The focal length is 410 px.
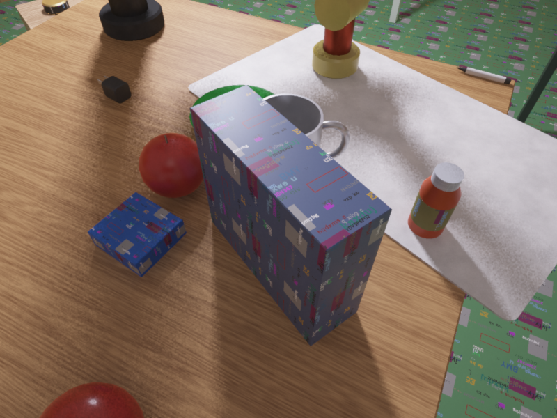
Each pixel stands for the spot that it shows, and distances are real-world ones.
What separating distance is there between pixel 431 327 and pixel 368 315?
63mm

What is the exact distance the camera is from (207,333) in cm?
40.8

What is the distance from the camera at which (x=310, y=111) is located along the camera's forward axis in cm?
51.2

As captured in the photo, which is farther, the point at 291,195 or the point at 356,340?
the point at 356,340

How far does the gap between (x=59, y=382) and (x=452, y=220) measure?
0.454m

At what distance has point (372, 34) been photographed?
2.554 metres

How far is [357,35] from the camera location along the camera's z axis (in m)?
2.548

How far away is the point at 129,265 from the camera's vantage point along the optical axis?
0.445 meters

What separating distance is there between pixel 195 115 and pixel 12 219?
30.0 centimetres

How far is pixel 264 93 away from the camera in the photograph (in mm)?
631

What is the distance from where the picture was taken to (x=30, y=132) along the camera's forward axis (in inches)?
23.65

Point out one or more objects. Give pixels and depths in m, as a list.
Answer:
- bottle (436, 200): 0.432 m
- box (138, 233): 0.452 m
- pen (486, 75): 0.687 m
- plug (115, 89): 0.624 m

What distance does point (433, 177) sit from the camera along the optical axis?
42.8 centimetres

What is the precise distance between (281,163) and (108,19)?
0.614 m

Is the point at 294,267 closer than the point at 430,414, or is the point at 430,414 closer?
the point at 294,267

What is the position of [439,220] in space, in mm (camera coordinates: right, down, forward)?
(178, 13, 452)

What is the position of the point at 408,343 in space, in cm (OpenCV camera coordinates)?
(12.8, 13.2, 40.2)

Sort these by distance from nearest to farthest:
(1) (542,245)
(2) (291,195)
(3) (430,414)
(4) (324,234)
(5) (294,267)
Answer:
(4) (324,234) → (2) (291,195) → (5) (294,267) → (3) (430,414) → (1) (542,245)
